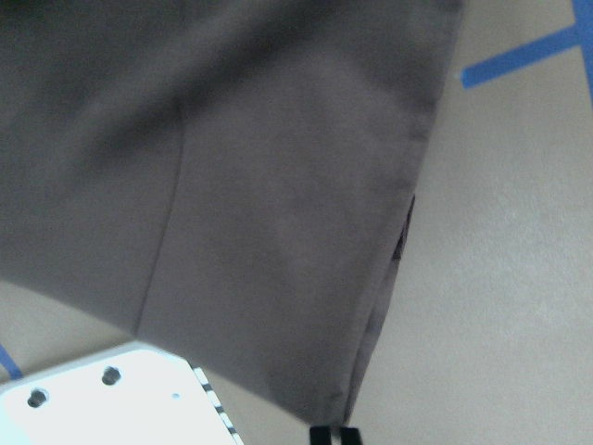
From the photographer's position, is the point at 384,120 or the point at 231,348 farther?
the point at 231,348

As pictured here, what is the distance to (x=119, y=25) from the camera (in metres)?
0.214

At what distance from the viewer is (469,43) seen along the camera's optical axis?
20.3 centimetres

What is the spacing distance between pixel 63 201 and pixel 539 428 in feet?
1.061

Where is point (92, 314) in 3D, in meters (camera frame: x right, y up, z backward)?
(-0.127, -0.058, -0.266)

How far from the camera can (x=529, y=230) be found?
0.753ft

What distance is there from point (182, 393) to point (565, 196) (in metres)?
0.259

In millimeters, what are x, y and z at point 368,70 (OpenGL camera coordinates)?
(35, 74, -212)

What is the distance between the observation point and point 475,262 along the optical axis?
0.238m

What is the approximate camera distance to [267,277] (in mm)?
239

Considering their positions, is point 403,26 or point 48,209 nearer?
point 403,26

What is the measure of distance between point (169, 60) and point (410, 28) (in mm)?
119

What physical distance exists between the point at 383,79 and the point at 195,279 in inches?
5.85

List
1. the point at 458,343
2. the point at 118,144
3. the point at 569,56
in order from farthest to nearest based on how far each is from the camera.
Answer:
1. the point at 458,343
2. the point at 118,144
3. the point at 569,56

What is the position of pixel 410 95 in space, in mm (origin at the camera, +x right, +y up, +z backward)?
(56, 63, -213)

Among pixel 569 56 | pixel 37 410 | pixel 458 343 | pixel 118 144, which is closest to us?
pixel 569 56

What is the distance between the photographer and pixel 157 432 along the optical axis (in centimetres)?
29.8

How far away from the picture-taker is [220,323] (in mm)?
247

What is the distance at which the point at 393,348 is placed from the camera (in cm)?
26.1

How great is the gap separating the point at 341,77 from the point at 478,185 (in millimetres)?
91

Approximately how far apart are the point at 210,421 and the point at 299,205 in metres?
0.167

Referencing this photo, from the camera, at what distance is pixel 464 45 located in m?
0.203

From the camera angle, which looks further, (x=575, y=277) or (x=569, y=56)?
(x=575, y=277)
